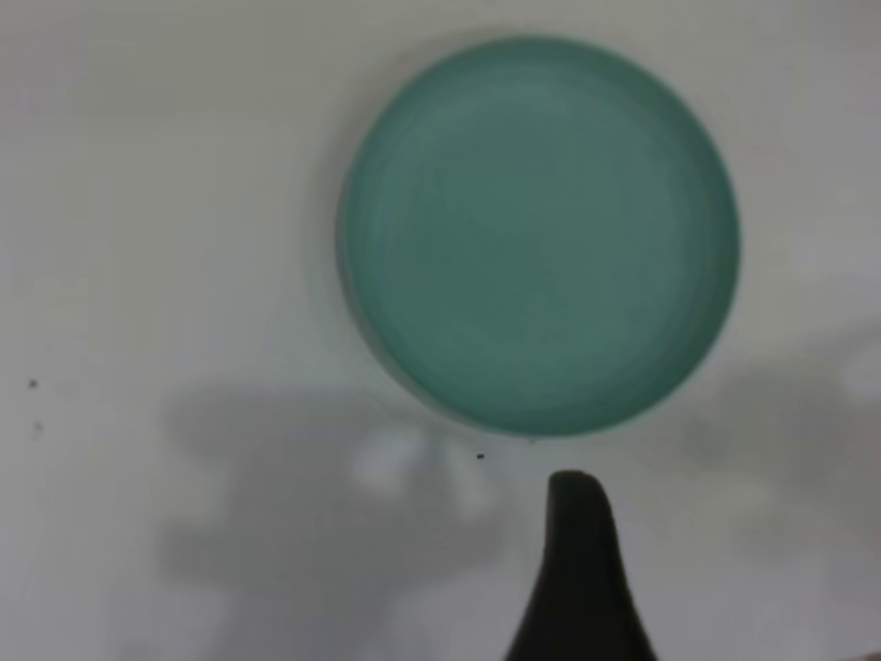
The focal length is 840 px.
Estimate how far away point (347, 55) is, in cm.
43.1
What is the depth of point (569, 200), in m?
0.438
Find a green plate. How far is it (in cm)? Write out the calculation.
Position in the image: (540, 240)
Endpoints: (340, 236), (738, 236)
Apparent size = 738 - 340 = 398 px
Real size ≈ 20.7 cm
Depth = focal length · real size / apparent size = 840 · 20.7 / 398 = 43.7 cm
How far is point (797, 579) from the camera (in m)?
0.437
